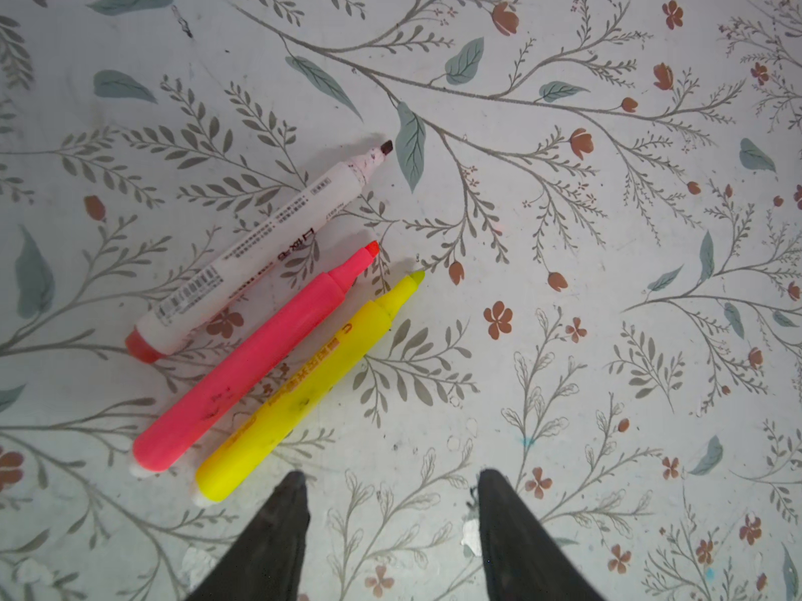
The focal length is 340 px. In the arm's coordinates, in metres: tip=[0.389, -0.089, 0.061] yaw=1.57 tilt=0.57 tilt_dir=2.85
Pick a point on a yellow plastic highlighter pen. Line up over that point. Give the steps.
Yellow plastic highlighter pen: pixel (226, 468)
Where the gripper would land: (369, 427)
Gap right in the image ~ -0.055 m
Gap up in the image ~ -0.007 m
Image right, in the arm's axes = (cos(yaw), sin(yaw)) = (cos(1.57), sin(1.57)) = (0.001, 1.000)
Image up, in the arm's axes = (-sin(yaw), cos(yaw)) = (-1.000, 0.001)
Move = gap right * image right + gap up * image up = -0.055 * (0.001, 1.000) + (-0.007) * (-1.000, 0.001) = (0.007, -0.055) m
New position = tip + move = (0.389, -0.089) + (0.007, -0.055) = (0.396, -0.144) m
Length of the move = sqrt(0.007**2 + (-0.055)**2) = 0.055 m
Lined up already (within 0.02 m)? 0.055 >= 0.02, so no
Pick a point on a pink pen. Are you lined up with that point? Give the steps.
Pink pen: pixel (162, 443)
Where the gripper would land: (369, 427)
Gap right in the image ~ -0.077 m
Gap up in the image ~ 0.003 m
Image right, in the arm's axes = (cos(yaw), sin(yaw)) = (cos(1.57), sin(1.57)) = (0.001, 1.000)
Image up, in the arm's axes = (-sin(yaw), cos(yaw)) = (-1.000, 0.001)
Move = gap right * image right + gap up * image up = -0.077 * (0.001, 1.000) + 0.003 * (-1.000, 0.001) = (-0.003, -0.077) m
New position = tip + move = (0.389, -0.089) + (-0.003, -0.077) = (0.386, -0.166) m
Length of the move = sqrt((-0.003)**2 + (-0.077)**2) = 0.077 m
Lined up (within 0.02 m)? 0.077 >= 0.02, so no
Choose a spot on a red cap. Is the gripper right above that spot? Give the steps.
Red cap: pixel (139, 349)
Where the gripper would land: (369, 427)
Gap right in the image ~ -0.086 m
Gap up in the image ~ 0.036 m
Image right, in the arm's axes = (cos(yaw), sin(yaw)) = (cos(1.57), sin(1.57)) = (0.001, 1.000)
Image up, in the arm's axes = (-sin(yaw), cos(yaw)) = (-1.000, 0.001)
Move = gap right * image right + gap up * image up = -0.086 * (0.001, 1.000) + 0.036 * (-1.000, 0.001) = (-0.036, -0.086) m
New position = tip + move = (0.389, -0.089) + (-0.036, -0.086) = (0.353, -0.175) m
Length of the move = sqrt((-0.036)**2 + (-0.086)**2) = 0.093 m
Lined up (within 0.02 m)? 0.093 >= 0.02, so no
